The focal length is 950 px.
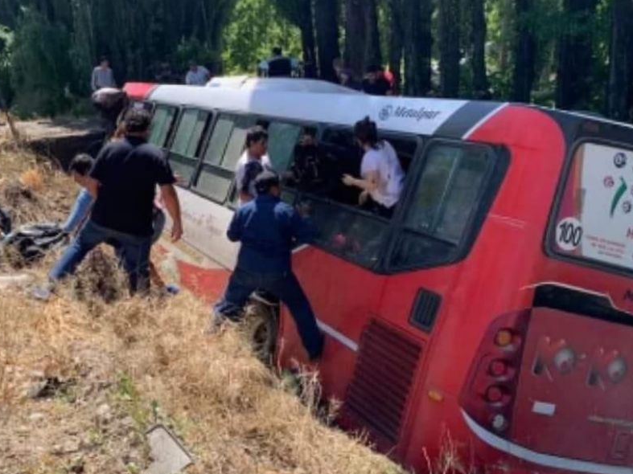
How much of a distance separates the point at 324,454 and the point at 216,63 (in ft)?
70.4

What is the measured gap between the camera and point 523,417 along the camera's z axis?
4.93 meters

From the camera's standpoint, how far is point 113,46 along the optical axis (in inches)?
985

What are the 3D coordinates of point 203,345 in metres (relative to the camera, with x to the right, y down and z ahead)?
(-0.70, 0.66, 5.83)

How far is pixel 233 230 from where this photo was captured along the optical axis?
21.5 ft

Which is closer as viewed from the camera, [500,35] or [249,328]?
[249,328]

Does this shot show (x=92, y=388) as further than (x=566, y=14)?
No

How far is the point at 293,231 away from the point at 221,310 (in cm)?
77

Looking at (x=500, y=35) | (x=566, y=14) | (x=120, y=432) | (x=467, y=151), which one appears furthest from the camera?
(x=500, y=35)

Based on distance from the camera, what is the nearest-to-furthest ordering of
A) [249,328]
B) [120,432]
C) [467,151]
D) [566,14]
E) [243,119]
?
[120,432]
[467,151]
[249,328]
[243,119]
[566,14]

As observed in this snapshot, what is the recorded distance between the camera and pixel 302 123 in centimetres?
749

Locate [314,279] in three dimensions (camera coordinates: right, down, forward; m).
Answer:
(-0.01, 0.30, 6.67)

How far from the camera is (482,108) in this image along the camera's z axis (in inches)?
217

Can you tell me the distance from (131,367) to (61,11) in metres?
24.5

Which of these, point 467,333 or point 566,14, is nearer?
point 467,333

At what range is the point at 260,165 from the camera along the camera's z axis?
737 cm

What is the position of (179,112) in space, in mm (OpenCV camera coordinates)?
(-1470, -1336, 10280)

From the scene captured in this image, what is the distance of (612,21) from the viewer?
14.1 meters

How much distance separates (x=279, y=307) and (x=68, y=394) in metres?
2.24

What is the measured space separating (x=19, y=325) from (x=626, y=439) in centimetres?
362

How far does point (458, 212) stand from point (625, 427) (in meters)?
1.49

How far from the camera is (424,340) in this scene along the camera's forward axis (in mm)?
5218

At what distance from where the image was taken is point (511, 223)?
4931 mm
